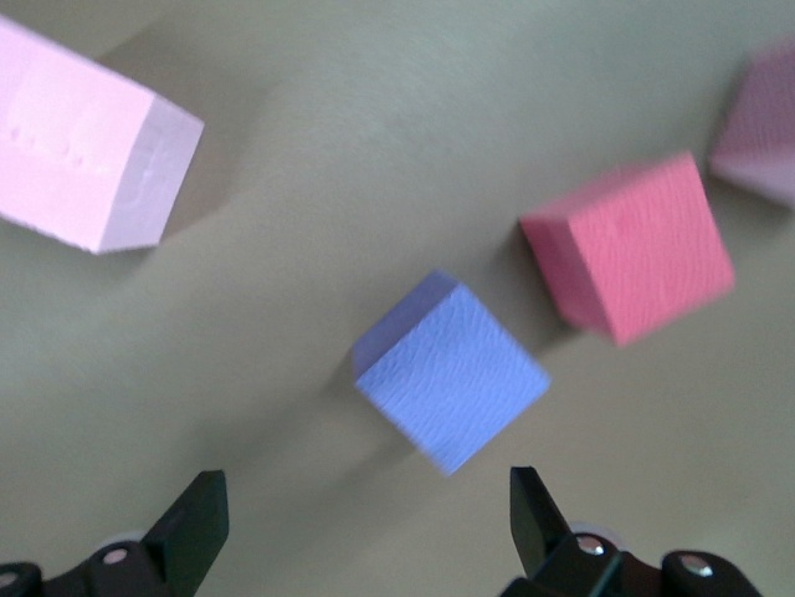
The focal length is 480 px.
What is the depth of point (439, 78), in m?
0.237
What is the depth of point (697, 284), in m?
0.207
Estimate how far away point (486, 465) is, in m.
0.275
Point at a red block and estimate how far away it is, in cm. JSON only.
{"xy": [634, 243], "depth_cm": 20.1}
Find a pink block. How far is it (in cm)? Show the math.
Pixel: (87, 142)
Edges: (38, 231), (105, 67)
Size in pixels = sqrt((105 - 38)**2 + (231 - 67)**2) = 177 px
Physical size ~ 6.5 cm
Depth = focal length * physical size / size in pixels = 480 * 6.5 / 177 = 17.6 cm
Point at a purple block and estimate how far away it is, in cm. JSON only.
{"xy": [450, 371], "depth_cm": 20.1}
